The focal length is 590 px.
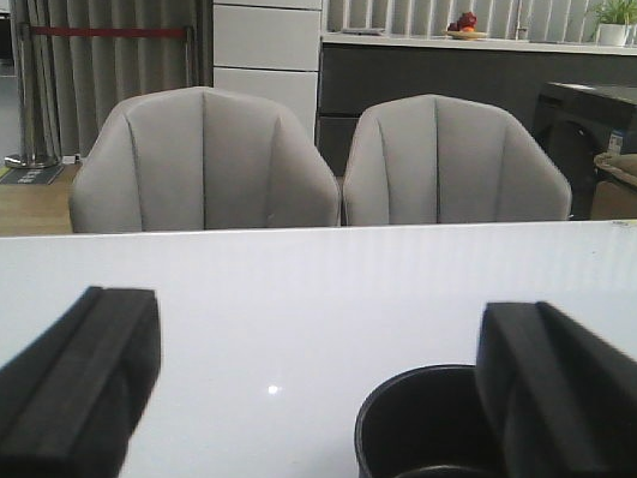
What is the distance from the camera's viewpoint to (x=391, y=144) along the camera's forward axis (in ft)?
4.020

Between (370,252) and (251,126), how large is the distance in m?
0.442

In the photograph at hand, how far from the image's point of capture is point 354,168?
1.163m

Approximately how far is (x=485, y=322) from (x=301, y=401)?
446 mm

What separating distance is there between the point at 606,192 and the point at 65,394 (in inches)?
80.44

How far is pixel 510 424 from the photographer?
0.095 m

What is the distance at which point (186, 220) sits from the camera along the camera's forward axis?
116.8 cm

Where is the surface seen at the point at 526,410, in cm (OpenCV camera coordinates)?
(3.1, 2.5, 9.0)

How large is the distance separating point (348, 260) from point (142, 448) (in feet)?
1.383

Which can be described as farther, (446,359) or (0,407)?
(446,359)

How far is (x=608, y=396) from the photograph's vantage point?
8.2 cm

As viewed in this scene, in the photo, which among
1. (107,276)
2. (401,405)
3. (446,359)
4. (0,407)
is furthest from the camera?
(107,276)

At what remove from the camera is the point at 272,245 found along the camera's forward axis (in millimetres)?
868

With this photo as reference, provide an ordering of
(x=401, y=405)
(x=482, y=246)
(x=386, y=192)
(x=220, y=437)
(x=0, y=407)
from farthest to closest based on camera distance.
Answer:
(x=386, y=192), (x=482, y=246), (x=220, y=437), (x=401, y=405), (x=0, y=407)

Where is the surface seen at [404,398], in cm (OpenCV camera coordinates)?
(6.2, 11.4, 43.3)

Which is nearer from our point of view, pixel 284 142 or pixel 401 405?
pixel 401 405

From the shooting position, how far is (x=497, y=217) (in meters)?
1.262

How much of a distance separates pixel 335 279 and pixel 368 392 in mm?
237

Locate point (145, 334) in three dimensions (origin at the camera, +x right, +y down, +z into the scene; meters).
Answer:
(-0.030, 0.016, 0.103)

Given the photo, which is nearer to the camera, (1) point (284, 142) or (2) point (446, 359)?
(2) point (446, 359)

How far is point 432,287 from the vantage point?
763 mm

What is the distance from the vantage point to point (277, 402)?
532mm

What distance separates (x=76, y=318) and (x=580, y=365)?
0.078 metres
